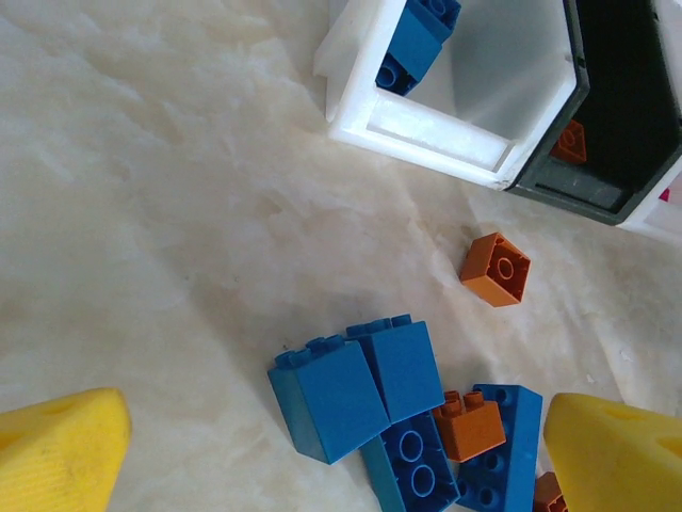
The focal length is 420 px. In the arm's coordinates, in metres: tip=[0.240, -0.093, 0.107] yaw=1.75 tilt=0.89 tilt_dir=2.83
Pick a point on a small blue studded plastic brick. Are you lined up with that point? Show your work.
Small blue studded plastic brick: at (396, 344)
Where the gripper would land if lowered straight down: (219, 401)
Offset right in the image ≈ 0.067 m
Offset up in the image ≈ 0.024 m
Image right, in the arm's axes = (cos(yaw), sin(yaw)) = (cos(1.75), sin(1.75)) = (-0.178, 0.984)
Image up, in the arm's axes = (-sin(yaw), cos(yaw)) = (-0.984, -0.178)
Move = offset right · image right + offset up · image up = 0.067 · (-0.178, 0.984) + 0.024 · (-0.984, -0.178) = (-0.036, 0.062) m
New position = tip + move = (0.240, -0.093) + (-0.036, 0.062) = (0.204, -0.031) m
Distance to move = √((-0.036)² + 0.062²) = 0.072 m
Lined up (within 0.02 m)? 0.072 ≥ 0.02, so no
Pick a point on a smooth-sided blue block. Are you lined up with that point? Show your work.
Smooth-sided blue block: at (323, 383)
Where the gripper would land if lowered straight down: (219, 401)
Offset right in the image ≈ 0.031 m
Offset up in the image ≈ 0.008 m
Image right, in the arm's axes = (cos(yaw), sin(yaw)) = (cos(1.75), sin(1.75)) = (-0.178, 0.984)
Image up, in the arm's axes = (-sin(yaw), cos(yaw)) = (-0.984, -0.178)
Move = offset right · image right + offset up · image up = 0.031 · (-0.178, 0.984) + 0.008 · (-0.984, -0.178) = (-0.013, 0.029) m
New position = tip + move = (0.240, -0.093) + (-0.013, 0.029) = (0.227, -0.064) m
Distance to move = √((-0.013)² + 0.029²) = 0.032 m
Lined up (within 0.02 m)? 0.032 ≥ 0.02, so no
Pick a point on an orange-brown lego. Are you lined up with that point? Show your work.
Orange-brown lego: at (496, 267)
Where the gripper would land if lowered straight down: (219, 401)
Offset right in the image ≈ 0.147 m
Offset up in the image ≈ 0.074 m
Image right, in the arm's axes = (cos(yaw), sin(yaw)) = (cos(1.75), sin(1.75)) = (-0.178, 0.984)
Image up, in the arm's axes = (-sin(yaw), cos(yaw)) = (-0.984, -0.178)
Move = offset right · image right + offset up · image up = 0.147 · (-0.178, 0.984) + 0.074 · (-0.984, -0.178) = (-0.099, 0.131) m
New position = tip + move = (0.240, -0.093) + (-0.099, 0.131) = (0.141, 0.038) m
Distance to move = √((-0.099)² + 0.131²) = 0.164 m
Lined up (within 0.02 m)? 0.164 ≥ 0.02, so no
